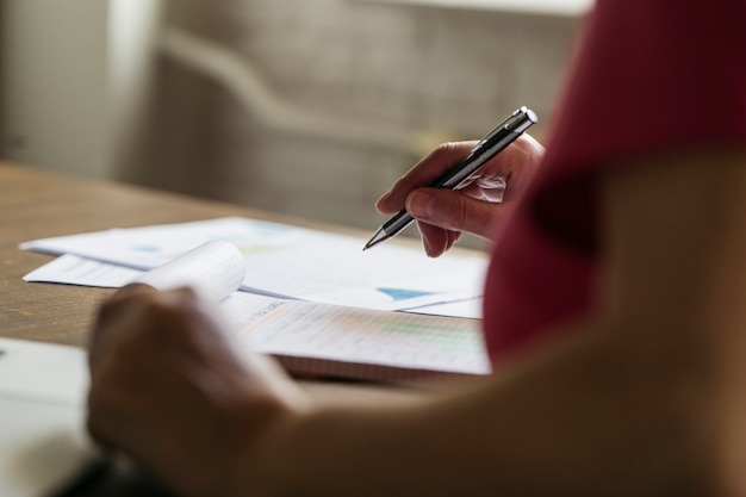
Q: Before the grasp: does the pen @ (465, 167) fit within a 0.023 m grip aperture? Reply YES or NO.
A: YES.
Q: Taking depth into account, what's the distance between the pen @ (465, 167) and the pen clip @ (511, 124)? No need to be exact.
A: 0.04 m.
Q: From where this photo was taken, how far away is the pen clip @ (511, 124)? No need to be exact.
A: 0.93 m.
